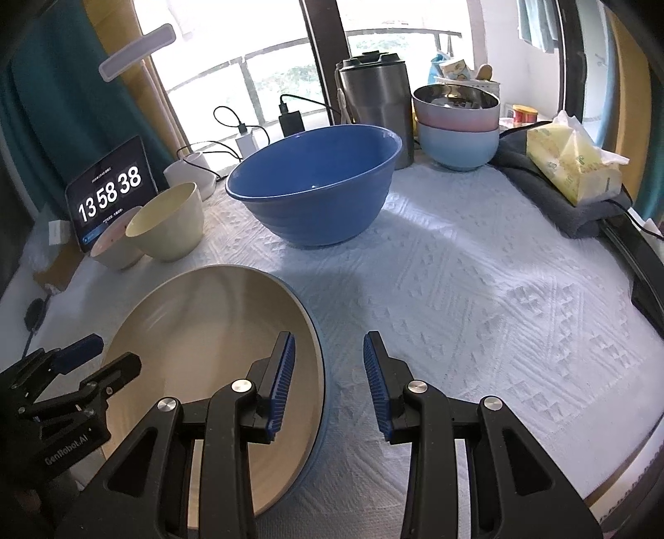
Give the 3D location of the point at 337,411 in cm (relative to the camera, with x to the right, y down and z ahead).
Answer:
(0.5, 8.8, 14.2)

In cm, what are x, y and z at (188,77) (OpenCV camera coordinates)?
(-105.3, -145.4, 129.3)

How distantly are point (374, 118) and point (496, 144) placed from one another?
16.3 centimetres

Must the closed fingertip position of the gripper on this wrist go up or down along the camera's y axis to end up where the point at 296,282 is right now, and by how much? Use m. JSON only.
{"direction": "up", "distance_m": 0.026}

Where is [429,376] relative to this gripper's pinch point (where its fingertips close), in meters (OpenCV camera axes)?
(0.063, 0.030, 0.014)

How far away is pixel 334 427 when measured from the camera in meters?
0.135

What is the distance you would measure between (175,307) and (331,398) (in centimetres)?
13.8

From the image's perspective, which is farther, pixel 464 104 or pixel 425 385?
pixel 464 104

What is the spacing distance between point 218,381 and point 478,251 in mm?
234

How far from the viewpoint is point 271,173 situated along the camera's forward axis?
0.893 feet

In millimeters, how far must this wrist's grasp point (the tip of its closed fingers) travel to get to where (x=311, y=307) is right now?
75

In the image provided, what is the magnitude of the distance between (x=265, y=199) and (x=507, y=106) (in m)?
2.487

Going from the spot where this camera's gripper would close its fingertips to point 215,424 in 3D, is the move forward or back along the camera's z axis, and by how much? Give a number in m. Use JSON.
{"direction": "back", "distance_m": 0.071}

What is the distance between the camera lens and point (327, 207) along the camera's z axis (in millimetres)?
176

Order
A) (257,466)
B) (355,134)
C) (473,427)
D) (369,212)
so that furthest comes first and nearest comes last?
(355,134) > (369,212) > (257,466) > (473,427)

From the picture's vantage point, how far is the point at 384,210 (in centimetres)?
27.0

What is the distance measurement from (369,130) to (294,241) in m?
0.143

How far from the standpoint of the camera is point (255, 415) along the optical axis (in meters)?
0.068

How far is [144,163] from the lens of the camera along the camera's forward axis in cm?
39.3

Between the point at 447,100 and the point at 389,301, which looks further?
the point at 447,100

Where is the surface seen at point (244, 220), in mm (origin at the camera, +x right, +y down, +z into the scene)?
(-112, -66, 323)

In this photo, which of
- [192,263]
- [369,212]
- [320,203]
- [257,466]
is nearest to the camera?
[257,466]

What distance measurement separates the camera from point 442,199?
0.861 feet

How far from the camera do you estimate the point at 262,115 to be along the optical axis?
1.659 meters

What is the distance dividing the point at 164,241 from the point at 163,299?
0.119 meters

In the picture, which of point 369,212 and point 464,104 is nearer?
point 369,212

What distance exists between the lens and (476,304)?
167mm
